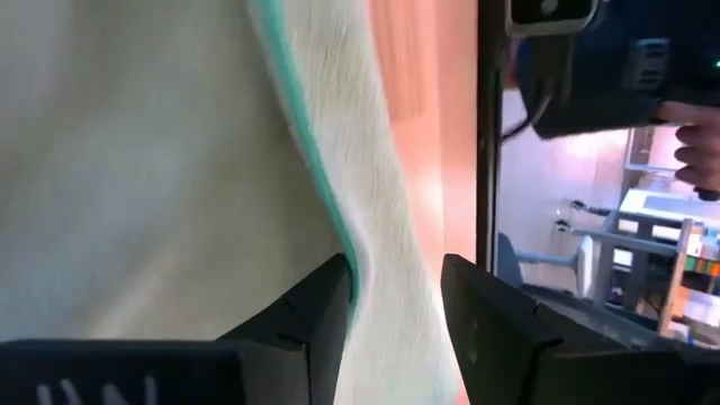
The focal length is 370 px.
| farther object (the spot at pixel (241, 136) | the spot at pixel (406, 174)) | spot at pixel (406, 174) |
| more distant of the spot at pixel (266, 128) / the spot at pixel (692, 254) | spot at pixel (692, 254) |
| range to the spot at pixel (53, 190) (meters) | 0.08 |
